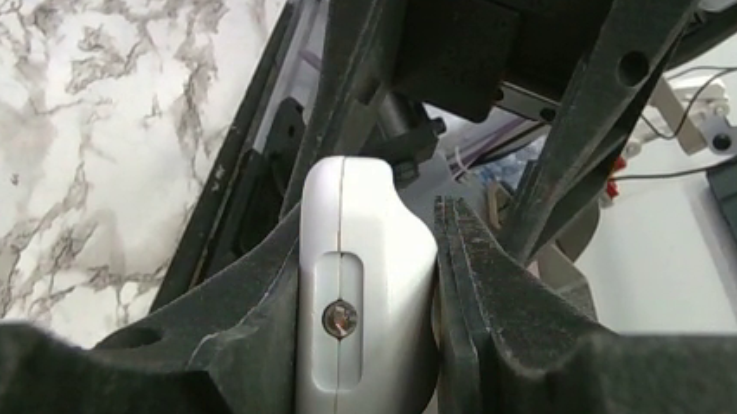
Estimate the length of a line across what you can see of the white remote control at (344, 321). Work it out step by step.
Real span ≈ 1.6 cm
Opposite edges: (298, 320), (429, 323)
Span in pixels = √((429 − 298)² + (323 − 320)²) = 131 px
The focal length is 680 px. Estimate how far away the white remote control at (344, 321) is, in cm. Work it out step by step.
Depth = focal length × real span / span in pixels = 680 × 1.6 / 131 = 8.3 cm
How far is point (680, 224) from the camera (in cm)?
261.4
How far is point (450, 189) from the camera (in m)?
0.848
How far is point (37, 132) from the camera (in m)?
0.404
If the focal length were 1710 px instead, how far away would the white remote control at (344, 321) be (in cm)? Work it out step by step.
Depth = focal length × real span / span in pixels = 1710 × 1.6 / 131 = 20.9 cm
